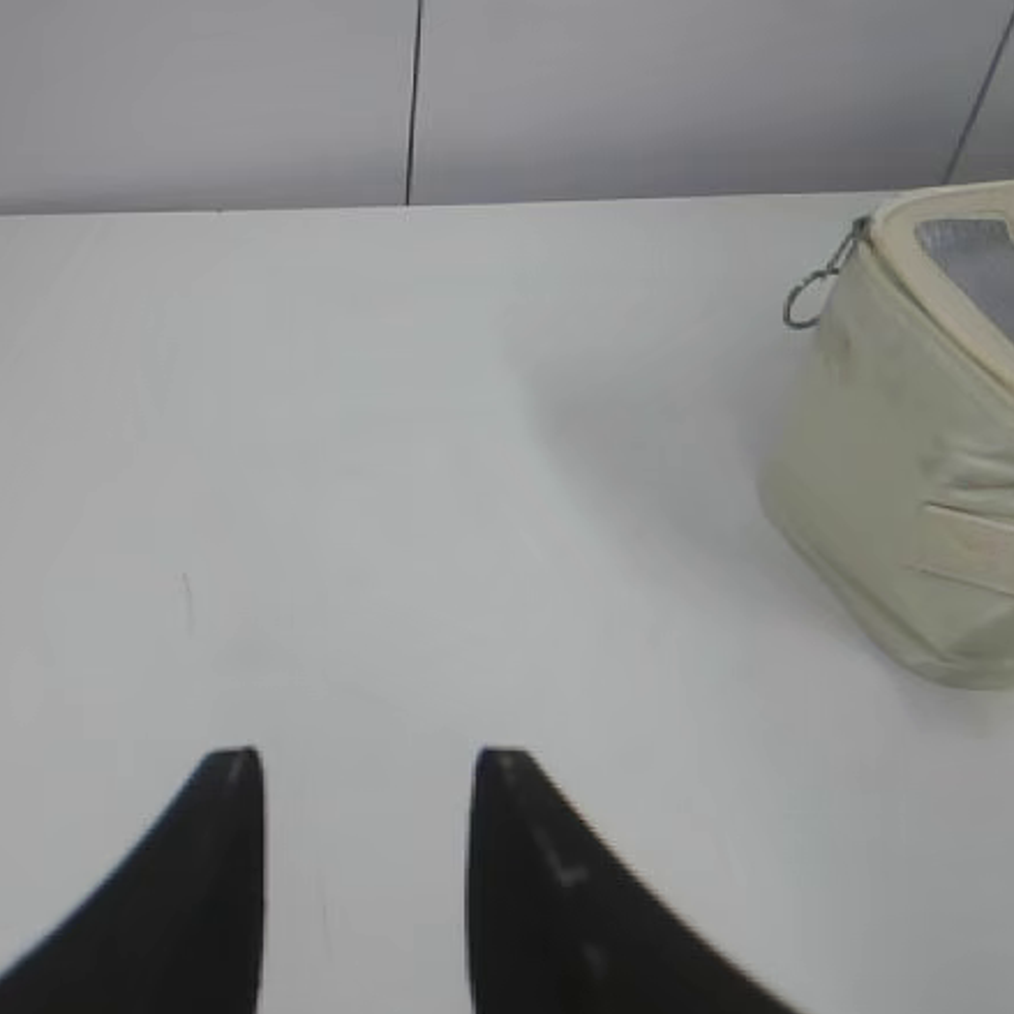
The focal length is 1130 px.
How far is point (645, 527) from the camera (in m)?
0.52
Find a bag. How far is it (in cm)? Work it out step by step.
Location: (922, 472)
Edge pixels: (920, 192), (920, 673)
Size in pixels = 673 - 192 = 481 px
Real size ≈ 18.6 cm
Depth = focal length · real size / size in pixels = 1130 · 18.6 / 481 = 43.7 cm
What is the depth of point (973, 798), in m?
0.42
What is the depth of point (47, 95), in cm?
66.2
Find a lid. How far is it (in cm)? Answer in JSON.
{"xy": [982, 255], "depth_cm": 42.2}
